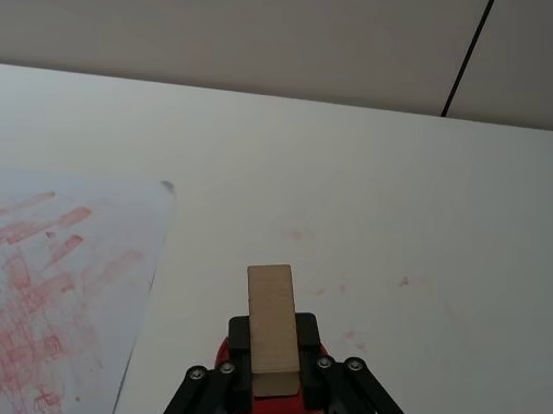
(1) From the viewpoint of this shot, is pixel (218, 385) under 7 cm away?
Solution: No
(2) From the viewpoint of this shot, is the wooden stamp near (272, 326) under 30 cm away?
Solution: Yes
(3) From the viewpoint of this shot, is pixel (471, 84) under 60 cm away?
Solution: Yes
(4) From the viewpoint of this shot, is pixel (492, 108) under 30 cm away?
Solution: No
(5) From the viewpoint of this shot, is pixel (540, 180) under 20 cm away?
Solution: No
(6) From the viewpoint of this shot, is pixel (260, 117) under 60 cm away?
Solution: Yes
